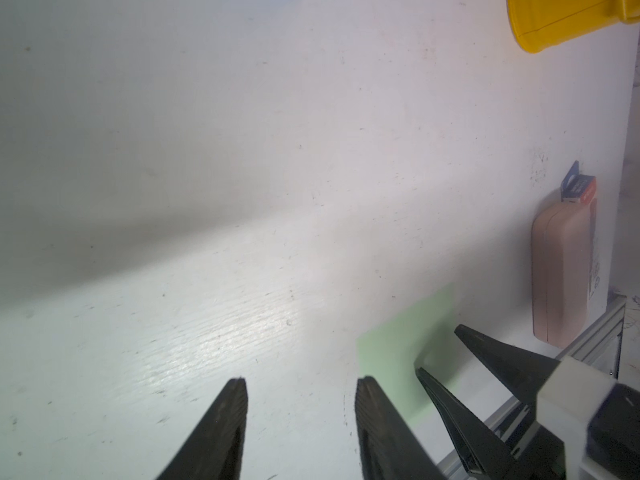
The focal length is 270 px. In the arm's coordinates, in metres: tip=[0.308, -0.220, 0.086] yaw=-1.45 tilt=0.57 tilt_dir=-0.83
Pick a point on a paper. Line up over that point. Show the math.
Paper: at (402, 333)
Spot straight below the gripper: (244, 307)
Error right in the picture ≈ 0.138 m
Error up in the picture ≈ -0.049 m
Picture right, in the arm's axes = (cos(yaw), sin(yaw)) = (cos(-1.45), sin(-1.45)) = (0.121, -0.993)
Picture up, in the arm's axes = (-sin(yaw), cos(yaw)) = (0.993, 0.121)
Move = error right × picture right + error up × picture up = 0.138 × (0.121, -0.993) + (-0.049) × (0.993, 0.121) = (-0.032, -0.143) m
Goal = tip + move = (0.308, -0.220) + (-0.032, -0.143) = (0.276, -0.363) m
Length of the move = √((-0.032)² + (-0.143)²) = 0.147 m
Lined up before the move (within 0.02 m)? 0.147 ≥ 0.02, so no
